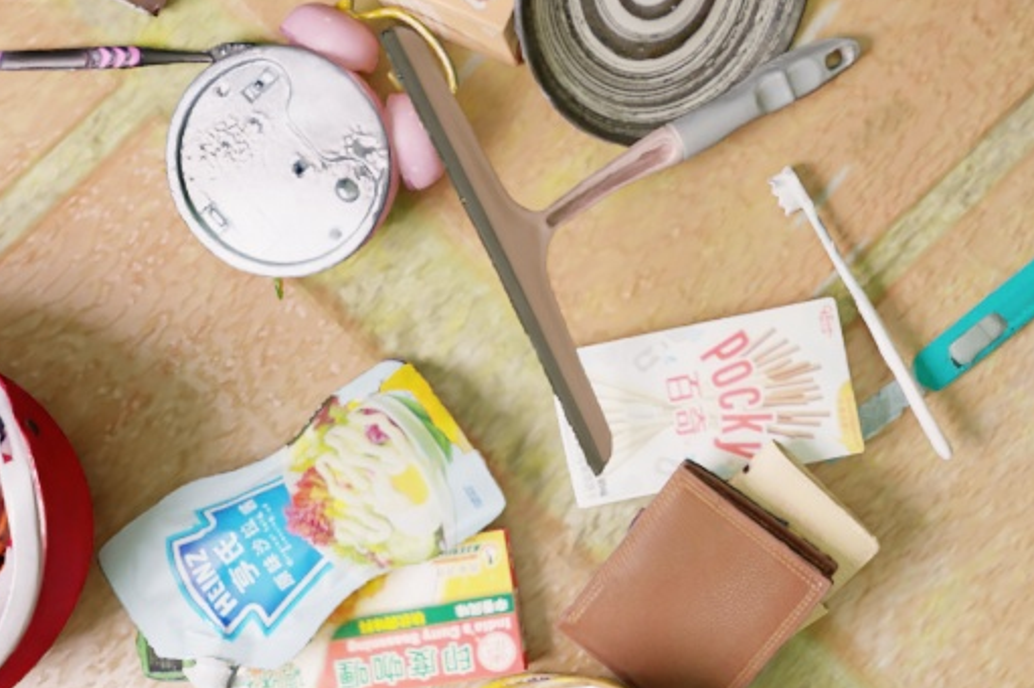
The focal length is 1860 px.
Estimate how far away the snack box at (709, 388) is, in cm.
99.0
